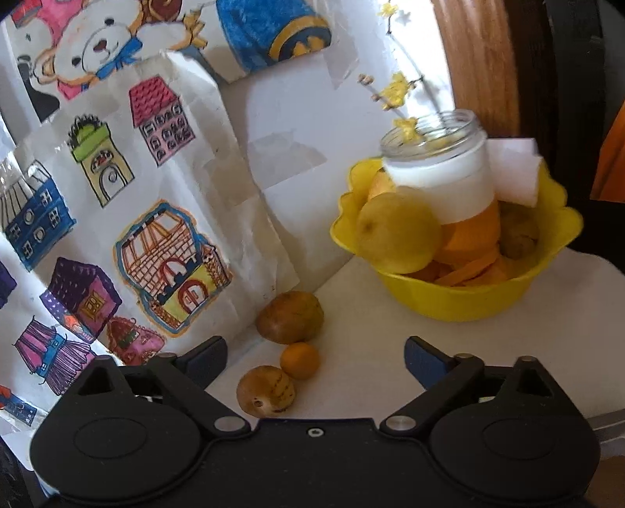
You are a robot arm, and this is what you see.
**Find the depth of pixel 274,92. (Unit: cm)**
approx. 21.0 centimeters

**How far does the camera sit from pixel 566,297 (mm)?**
approx. 208 millimeters

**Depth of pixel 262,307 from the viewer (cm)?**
approx. 29.0 centimeters

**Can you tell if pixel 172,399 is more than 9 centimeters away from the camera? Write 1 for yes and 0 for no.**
0

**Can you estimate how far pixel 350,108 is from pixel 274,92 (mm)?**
approx. 83 millimeters

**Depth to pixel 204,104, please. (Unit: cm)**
approx. 17.6 centimeters

